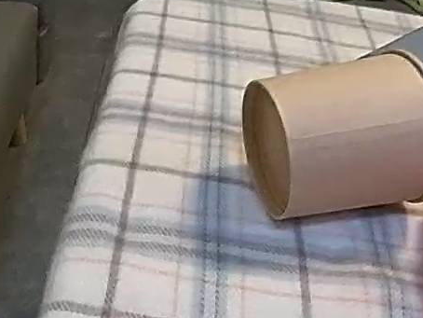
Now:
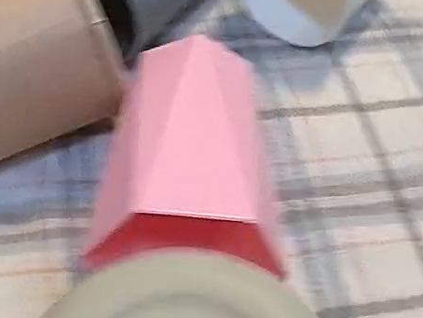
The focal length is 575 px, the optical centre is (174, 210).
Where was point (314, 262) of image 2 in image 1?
out of view
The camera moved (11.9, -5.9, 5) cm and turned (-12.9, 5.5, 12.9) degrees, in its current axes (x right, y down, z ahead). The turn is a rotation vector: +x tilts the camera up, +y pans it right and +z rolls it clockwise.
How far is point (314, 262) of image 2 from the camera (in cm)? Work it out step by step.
In image 1: out of view, so can't triangulate
Depth by eye ≈ 22.5 cm
